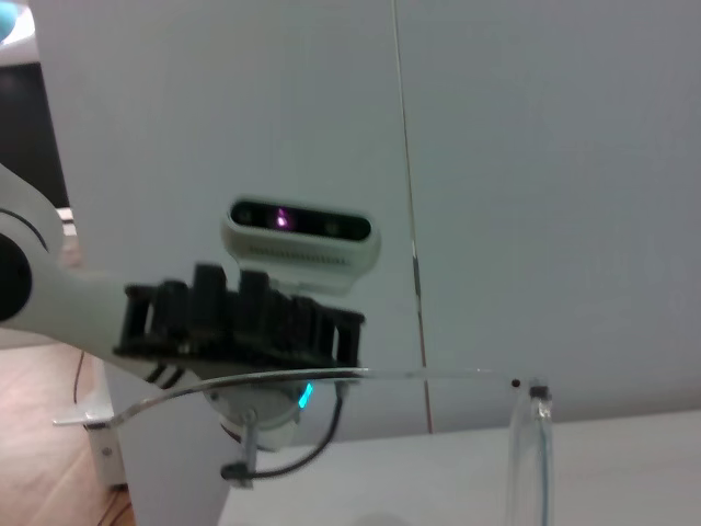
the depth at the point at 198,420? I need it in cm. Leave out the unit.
83.3
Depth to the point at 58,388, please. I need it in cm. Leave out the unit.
276.5
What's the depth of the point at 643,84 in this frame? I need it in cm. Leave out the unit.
74.9
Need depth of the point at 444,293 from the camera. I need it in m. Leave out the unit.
0.796
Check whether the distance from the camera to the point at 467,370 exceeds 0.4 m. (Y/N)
Y
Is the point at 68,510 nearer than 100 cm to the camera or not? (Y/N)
N
